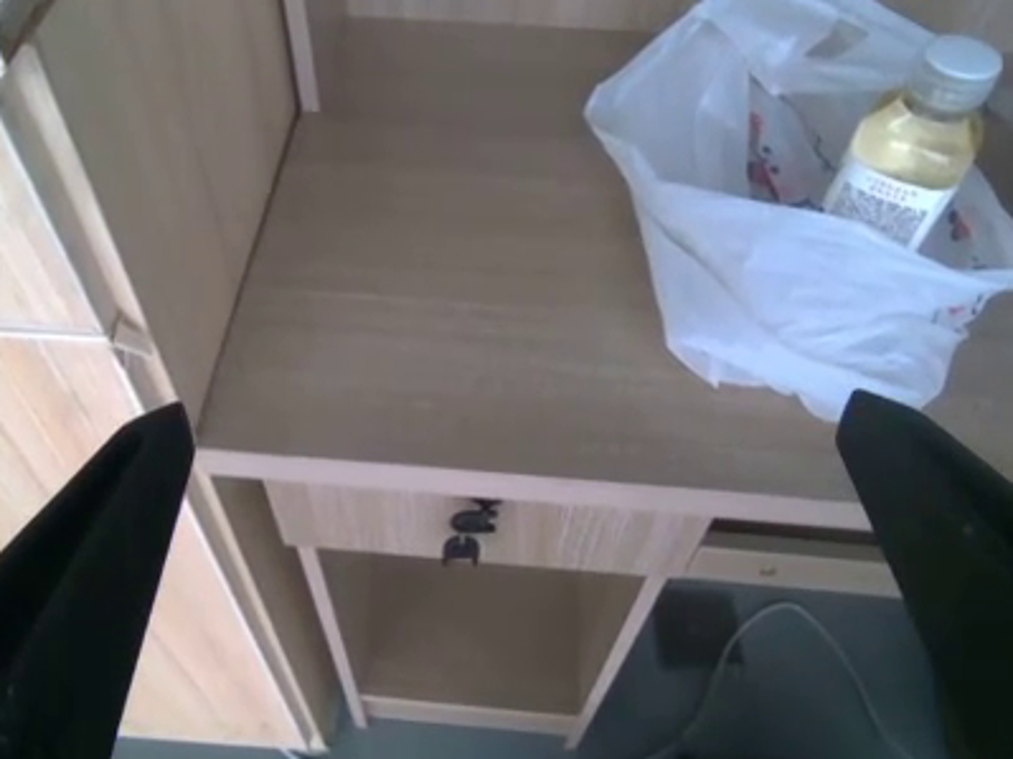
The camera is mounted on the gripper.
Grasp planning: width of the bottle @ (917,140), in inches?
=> roughly 2 inches
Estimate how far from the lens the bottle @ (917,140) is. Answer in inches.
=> Approximately 17 inches.
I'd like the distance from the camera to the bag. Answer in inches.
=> Roughly 18 inches.
